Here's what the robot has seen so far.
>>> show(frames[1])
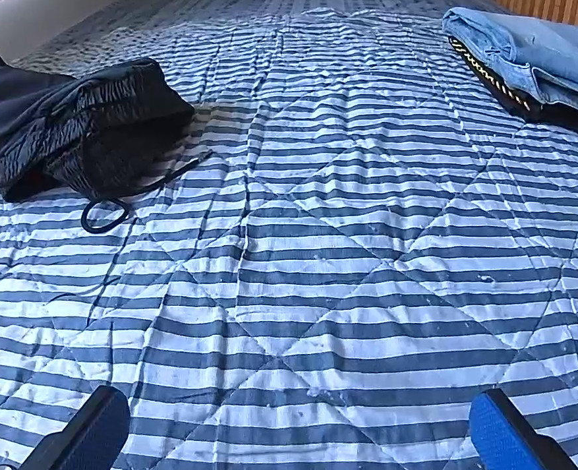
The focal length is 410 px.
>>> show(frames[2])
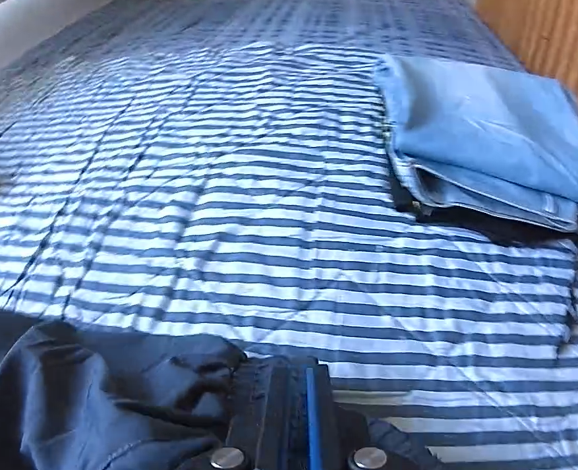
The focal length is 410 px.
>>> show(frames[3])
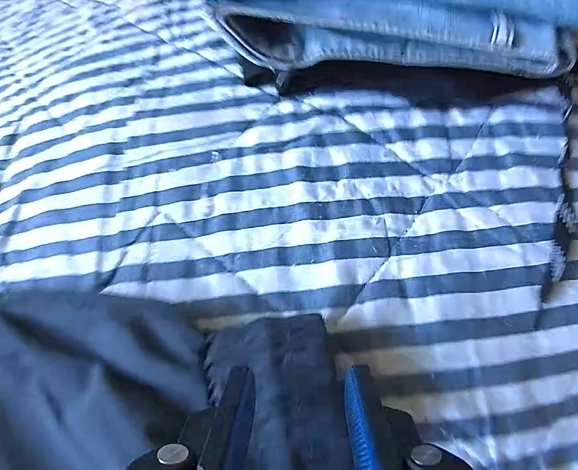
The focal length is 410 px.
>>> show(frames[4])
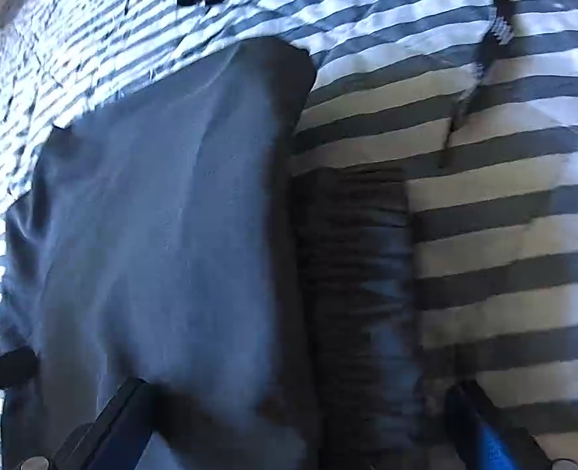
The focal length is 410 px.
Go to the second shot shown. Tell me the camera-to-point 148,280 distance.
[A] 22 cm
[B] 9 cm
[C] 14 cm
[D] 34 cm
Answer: D
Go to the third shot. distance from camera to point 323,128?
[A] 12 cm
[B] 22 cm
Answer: B
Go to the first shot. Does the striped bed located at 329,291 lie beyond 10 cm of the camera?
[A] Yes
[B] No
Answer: A
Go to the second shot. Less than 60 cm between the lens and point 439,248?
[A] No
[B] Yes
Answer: B
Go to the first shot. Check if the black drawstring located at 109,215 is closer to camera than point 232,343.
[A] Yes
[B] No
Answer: B
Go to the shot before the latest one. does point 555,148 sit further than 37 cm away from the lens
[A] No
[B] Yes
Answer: A
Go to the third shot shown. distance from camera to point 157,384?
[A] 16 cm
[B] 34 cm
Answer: A
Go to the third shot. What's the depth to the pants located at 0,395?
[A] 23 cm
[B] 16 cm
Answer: B
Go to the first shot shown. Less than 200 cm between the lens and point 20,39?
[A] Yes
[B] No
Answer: A
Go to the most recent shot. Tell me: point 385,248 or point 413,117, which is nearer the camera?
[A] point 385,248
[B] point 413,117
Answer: A
